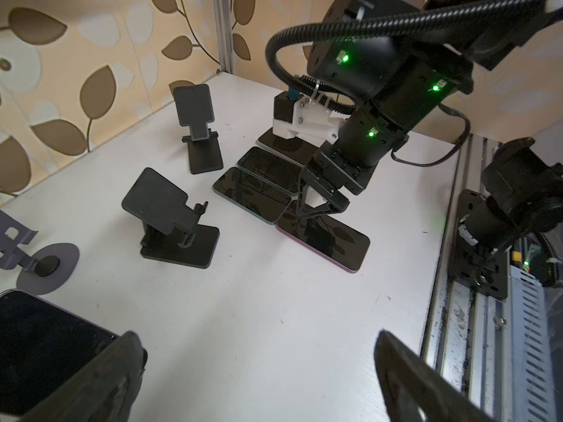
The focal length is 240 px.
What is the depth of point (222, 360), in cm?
29.2
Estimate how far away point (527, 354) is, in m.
0.291
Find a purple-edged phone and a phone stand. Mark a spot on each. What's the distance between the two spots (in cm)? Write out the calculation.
Purple-edged phone: pixel (26, 345), depth: about 19.3 cm
Phone stand: pixel (155, 201), depth: about 31.1 cm
Offset across the image: about 12.7 cm
Depth offset = 31.1 - 19.3 = 11.8 cm
Distance = sqrt(offset across the image^2 + depth offset^2) = sqrt(12.7^2 + 11.8^2) = 17.3 cm
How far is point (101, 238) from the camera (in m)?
0.401
